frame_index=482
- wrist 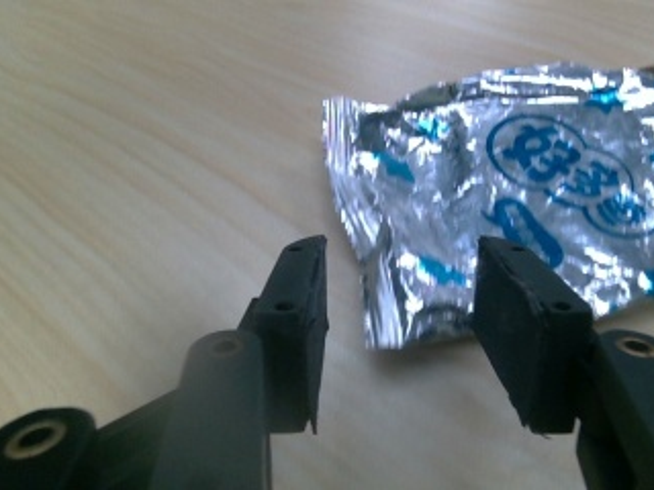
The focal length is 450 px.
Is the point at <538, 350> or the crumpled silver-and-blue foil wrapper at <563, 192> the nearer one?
point at <538, 350>
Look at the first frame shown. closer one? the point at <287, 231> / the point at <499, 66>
point at <287, 231>
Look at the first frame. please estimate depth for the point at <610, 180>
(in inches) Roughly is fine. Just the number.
6
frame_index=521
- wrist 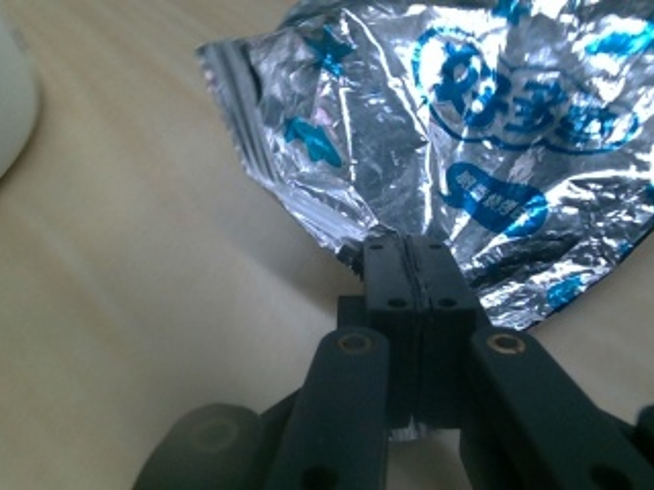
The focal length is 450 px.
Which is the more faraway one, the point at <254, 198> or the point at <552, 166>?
point at <254, 198>
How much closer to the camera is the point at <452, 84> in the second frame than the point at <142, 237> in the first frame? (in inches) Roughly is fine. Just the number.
2
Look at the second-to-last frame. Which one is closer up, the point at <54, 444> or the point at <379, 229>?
point at <54, 444>
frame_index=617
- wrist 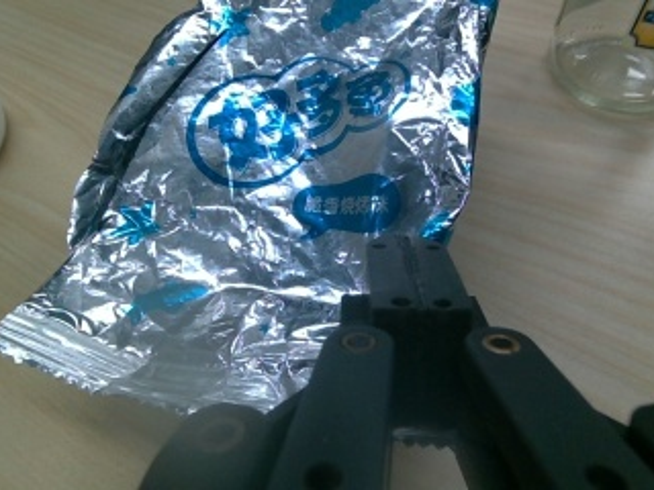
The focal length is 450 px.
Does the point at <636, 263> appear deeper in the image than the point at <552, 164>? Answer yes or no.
No.
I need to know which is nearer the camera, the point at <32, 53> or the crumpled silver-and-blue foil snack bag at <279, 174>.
crumpled silver-and-blue foil snack bag at <279, 174>
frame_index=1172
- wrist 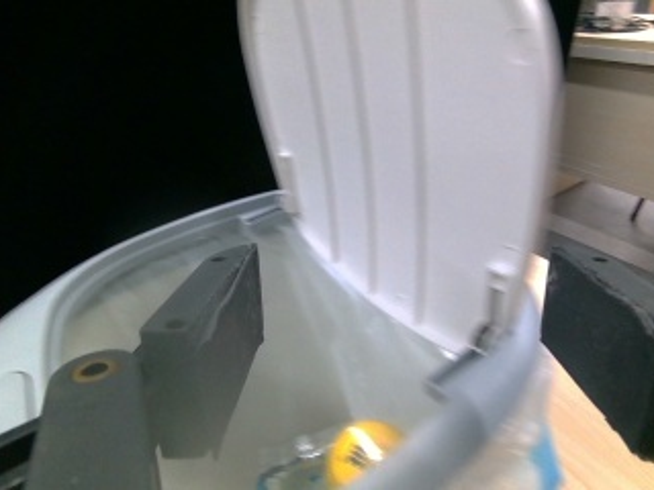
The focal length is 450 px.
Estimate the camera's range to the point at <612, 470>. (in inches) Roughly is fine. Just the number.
13
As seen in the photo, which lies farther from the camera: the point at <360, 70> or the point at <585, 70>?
point at <585, 70>
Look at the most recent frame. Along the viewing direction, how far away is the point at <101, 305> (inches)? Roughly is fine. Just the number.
9
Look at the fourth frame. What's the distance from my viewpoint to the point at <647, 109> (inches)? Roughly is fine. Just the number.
55
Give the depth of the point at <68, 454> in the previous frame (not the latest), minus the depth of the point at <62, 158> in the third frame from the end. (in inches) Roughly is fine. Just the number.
-1
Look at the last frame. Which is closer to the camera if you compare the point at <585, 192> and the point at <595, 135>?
point at <595, 135>
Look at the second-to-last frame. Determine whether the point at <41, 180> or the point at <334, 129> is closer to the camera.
point at <334, 129>
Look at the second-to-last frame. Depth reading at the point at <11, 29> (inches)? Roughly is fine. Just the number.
10
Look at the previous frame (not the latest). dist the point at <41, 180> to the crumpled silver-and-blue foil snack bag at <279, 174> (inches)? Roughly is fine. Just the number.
4
